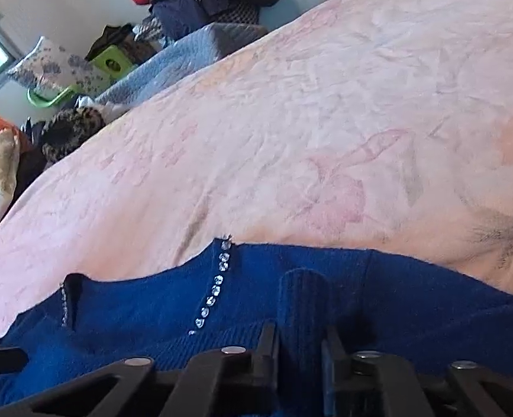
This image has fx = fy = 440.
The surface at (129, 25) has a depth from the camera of 2.685 m.
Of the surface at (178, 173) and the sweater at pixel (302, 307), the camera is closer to the sweater at pixel (302, 307).
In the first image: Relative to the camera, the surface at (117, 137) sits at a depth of 0.663 m.
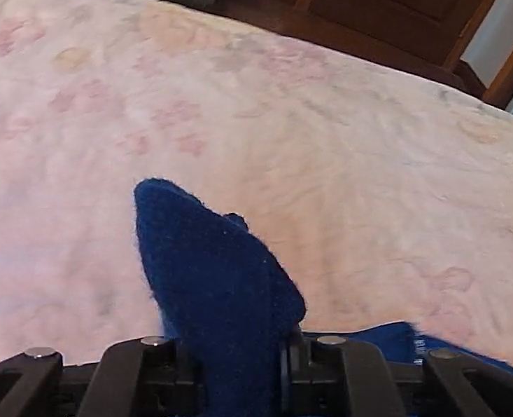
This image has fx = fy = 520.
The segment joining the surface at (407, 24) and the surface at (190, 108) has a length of 2.305 m.
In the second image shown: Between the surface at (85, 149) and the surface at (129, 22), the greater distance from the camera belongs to the surface at (129, 22).
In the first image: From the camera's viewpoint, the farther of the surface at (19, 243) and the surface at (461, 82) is the surface at (19, 243).
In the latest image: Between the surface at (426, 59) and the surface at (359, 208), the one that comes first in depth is the surface at (359, 208).
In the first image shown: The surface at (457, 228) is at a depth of 0.171 m.
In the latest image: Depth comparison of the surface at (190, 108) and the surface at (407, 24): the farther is the surface at (407, 24).
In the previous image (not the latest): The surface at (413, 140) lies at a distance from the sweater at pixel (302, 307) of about 0.141 m.
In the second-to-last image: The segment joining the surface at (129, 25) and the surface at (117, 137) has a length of 2.395 m.
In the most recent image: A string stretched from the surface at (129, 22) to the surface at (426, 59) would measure 2.384 m.
